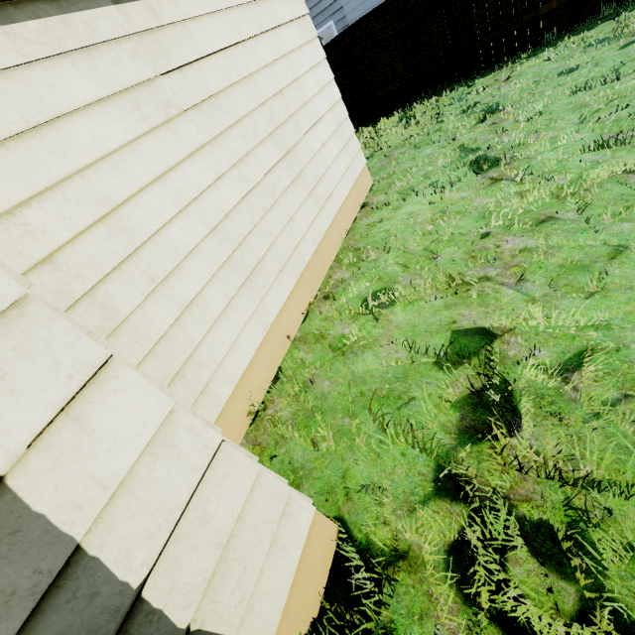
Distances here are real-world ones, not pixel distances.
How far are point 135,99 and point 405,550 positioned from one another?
3188 mm

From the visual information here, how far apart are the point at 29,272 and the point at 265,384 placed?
1.87 metres

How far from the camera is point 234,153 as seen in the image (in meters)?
2.84

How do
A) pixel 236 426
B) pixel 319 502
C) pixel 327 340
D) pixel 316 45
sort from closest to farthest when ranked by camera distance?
pixel 319 502 → pixel 236 426 → pixel 327 340 → pixel 316 45

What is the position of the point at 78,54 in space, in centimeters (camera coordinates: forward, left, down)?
(189, 142, -157)

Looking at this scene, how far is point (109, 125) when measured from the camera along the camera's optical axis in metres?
2.00

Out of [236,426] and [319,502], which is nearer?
[319,502]

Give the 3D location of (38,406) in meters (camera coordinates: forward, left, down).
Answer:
(0.77, 0.67, 0.21)

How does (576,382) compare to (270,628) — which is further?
(576,382)

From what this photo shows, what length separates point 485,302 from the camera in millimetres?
2488

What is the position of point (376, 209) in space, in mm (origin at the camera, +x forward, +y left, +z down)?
(4613, -858, -1564)

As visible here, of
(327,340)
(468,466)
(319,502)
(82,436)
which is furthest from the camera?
(327,340)

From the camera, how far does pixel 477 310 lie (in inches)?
97.3

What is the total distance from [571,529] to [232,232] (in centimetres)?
283

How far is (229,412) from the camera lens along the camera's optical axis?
2600mm

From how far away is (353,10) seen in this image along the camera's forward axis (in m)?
11.0

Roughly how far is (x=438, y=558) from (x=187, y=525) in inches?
47.9

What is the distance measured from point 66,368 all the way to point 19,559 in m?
0.43

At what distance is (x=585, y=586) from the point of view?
126cm

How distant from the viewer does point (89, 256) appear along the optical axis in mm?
1850

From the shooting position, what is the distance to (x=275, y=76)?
11.2ft

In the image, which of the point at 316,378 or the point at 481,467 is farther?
the point at 316,378

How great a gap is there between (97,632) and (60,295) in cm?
153
